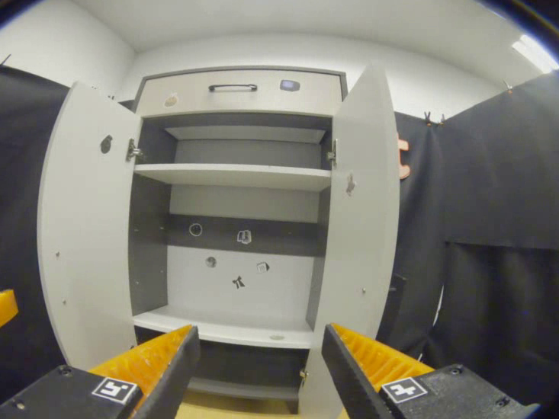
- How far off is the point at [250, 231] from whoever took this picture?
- 32.5 inches.
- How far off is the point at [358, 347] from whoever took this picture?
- 4.2 inches.
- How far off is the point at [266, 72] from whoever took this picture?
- 21.2 inches.
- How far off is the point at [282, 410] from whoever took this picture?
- 21.3 inches.
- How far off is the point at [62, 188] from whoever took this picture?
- 10.9 inches.
